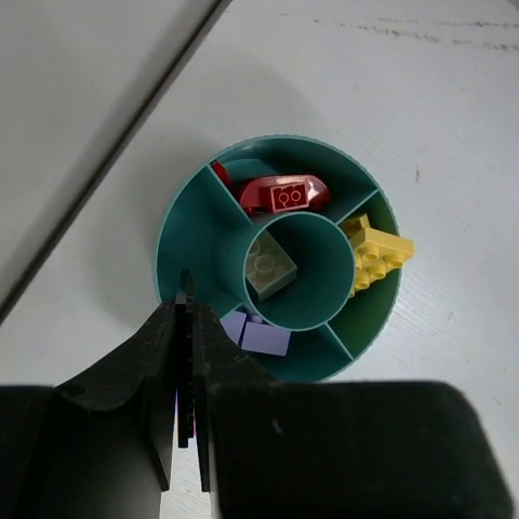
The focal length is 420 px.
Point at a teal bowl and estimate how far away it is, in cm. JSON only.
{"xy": [209, 235], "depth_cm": 30.6}
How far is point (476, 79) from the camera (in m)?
0.351
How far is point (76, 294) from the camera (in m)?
0.320
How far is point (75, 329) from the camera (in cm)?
32.2
